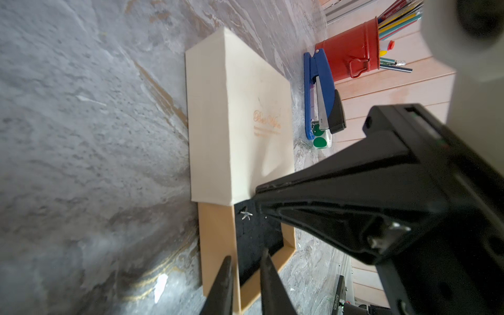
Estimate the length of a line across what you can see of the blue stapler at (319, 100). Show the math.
Real span ≈ 14.7 cm
Endpoints: (308, 52), (327, 131)
Span in the image = √((327 − 308)² + (131 − 52)²) = 81 px
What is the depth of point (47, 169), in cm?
6.5
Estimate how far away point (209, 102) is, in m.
0.103
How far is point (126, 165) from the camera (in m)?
0.085
